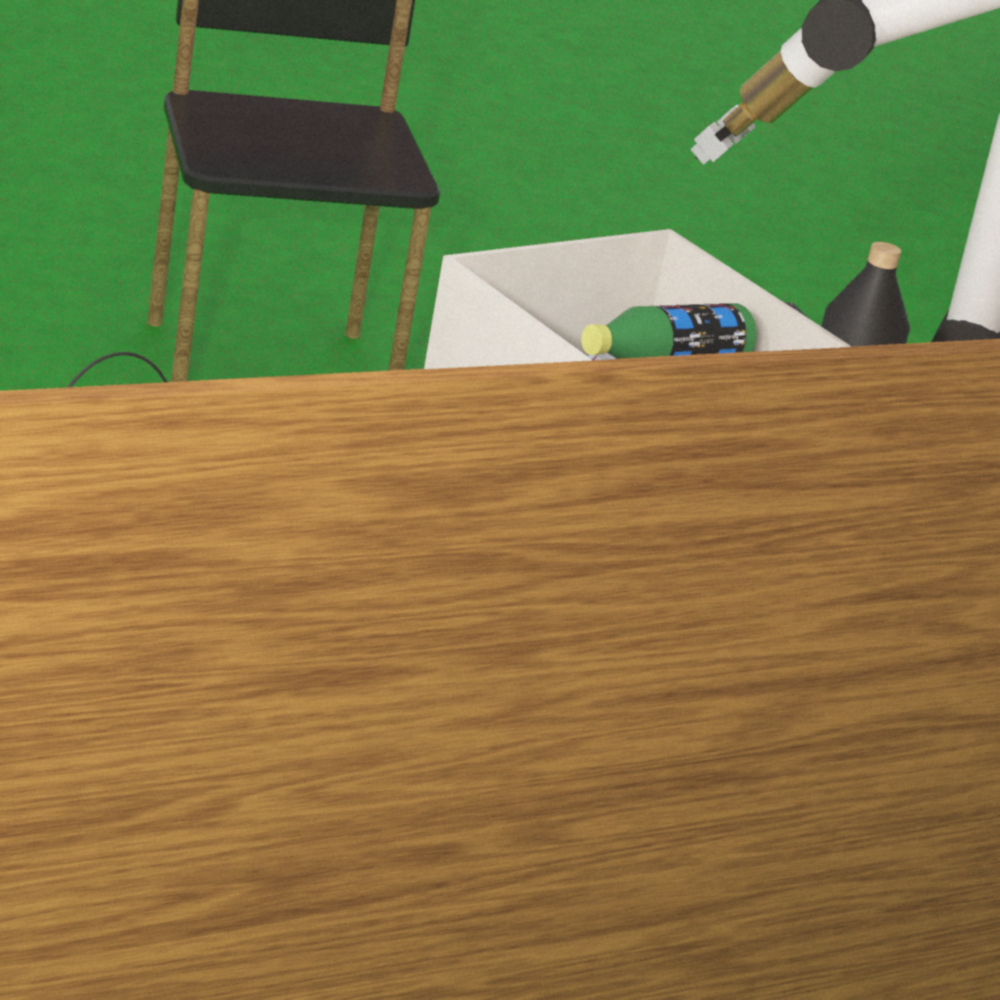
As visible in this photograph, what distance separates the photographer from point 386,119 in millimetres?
4409

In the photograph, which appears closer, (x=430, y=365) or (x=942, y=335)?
(x=430, y=365)

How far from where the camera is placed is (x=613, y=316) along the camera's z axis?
103.90 inches

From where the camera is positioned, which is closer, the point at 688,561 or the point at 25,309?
the point at 688,561

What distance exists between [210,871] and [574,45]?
15.933ft

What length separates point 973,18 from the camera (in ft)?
24.36

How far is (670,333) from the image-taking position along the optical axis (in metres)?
2.43

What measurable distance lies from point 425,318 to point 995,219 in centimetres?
221.7

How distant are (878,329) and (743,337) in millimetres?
143

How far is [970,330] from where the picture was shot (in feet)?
8.99

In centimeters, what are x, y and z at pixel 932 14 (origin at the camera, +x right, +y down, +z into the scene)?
(46.4, -52.1, 261.0)

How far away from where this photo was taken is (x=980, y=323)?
9.016 ft

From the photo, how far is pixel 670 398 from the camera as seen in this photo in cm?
187.5

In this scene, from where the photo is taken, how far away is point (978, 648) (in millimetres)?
2178

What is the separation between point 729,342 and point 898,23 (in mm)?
426

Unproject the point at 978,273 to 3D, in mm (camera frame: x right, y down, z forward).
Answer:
(537, -254, 2725)

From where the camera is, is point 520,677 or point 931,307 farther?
point 931,307

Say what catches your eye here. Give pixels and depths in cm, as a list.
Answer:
- bottle (674, 331): 243.1 cm
